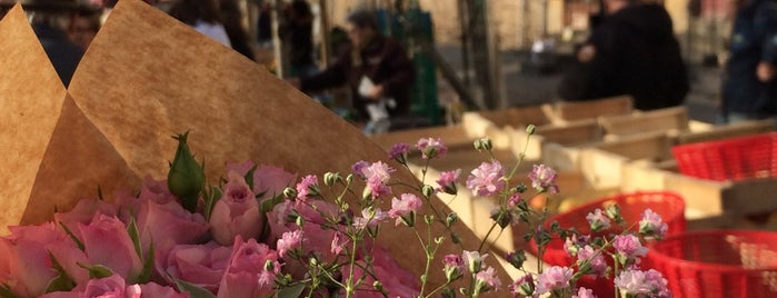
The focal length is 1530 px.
Tell me how long the green rose bud at pixel (186, 175) is, end to end. Answer in inches.
=> 1.6in
Does the pink rose at pixel (168, 225) have a width larger than 4in?
=> No
how wide would u say the green rose bud at pixel (186, 175) is
Answer in inches.
=> 0.8in
